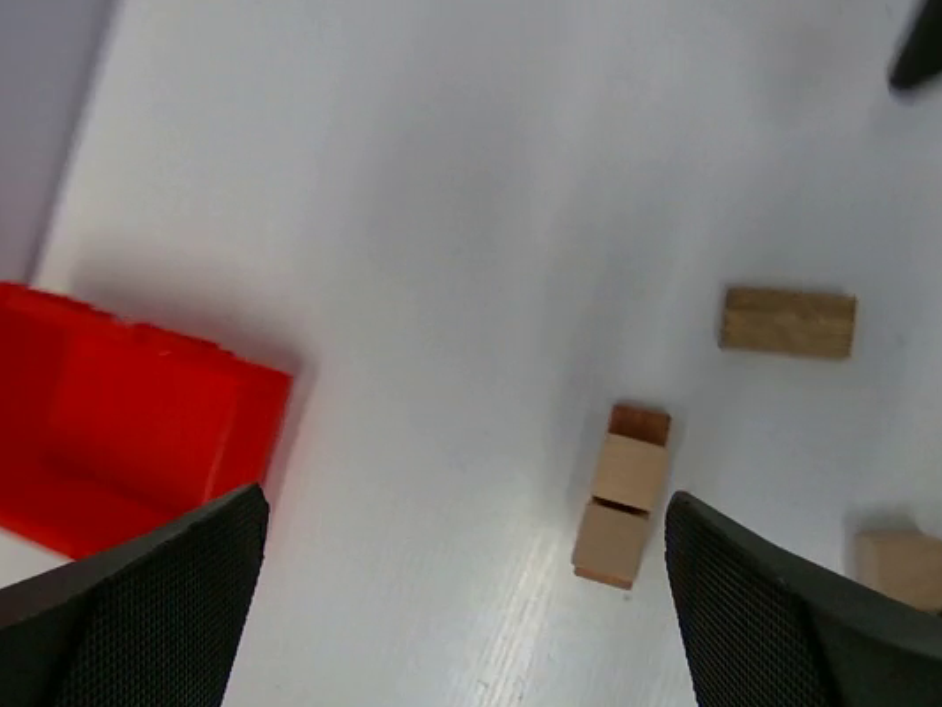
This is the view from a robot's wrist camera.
Operator: Would shoving the red plastic bin at pixel [80, 426] rightward bring it closer to the middle of the picture? Return JSON.
Robot: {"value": "yes"}
Operator: Camera's-eye view: which sideways move, left or right, would carry the gripper clear of the plain tan cube at pixel [902, 564]? Return JSON.
Robot: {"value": "left"}
